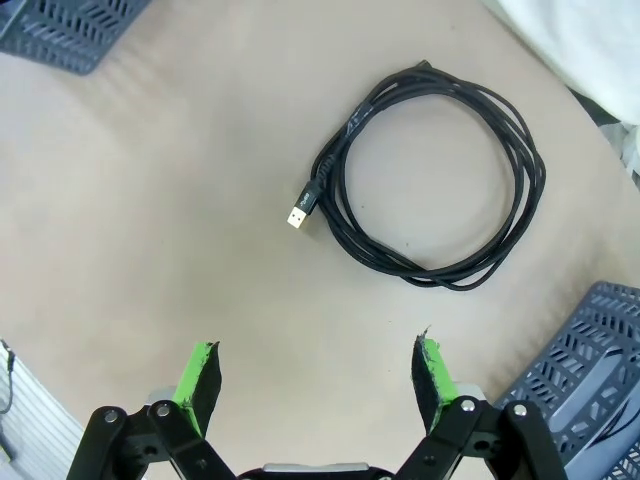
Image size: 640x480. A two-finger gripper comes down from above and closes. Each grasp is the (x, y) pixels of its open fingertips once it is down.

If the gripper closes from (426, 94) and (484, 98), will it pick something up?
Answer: No

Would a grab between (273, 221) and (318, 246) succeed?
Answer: No

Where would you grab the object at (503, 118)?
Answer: [[324, 121], [371, 144]]

